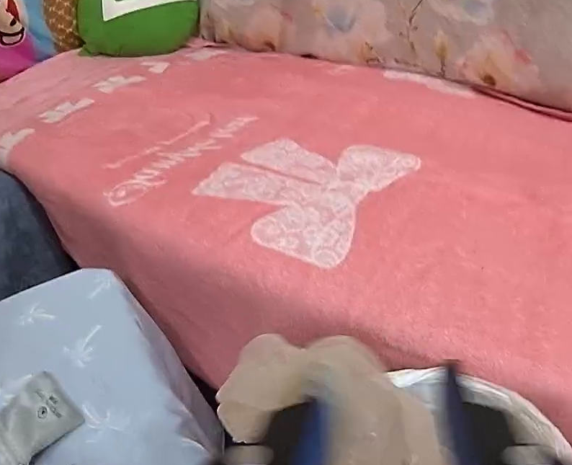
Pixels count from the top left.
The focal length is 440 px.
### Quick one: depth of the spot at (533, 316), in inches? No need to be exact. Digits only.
14

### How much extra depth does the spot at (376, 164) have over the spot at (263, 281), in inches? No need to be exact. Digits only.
6

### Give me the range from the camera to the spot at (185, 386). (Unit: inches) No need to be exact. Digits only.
18

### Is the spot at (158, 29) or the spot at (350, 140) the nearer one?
spot at (350, 140)

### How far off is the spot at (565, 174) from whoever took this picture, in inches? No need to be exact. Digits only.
22

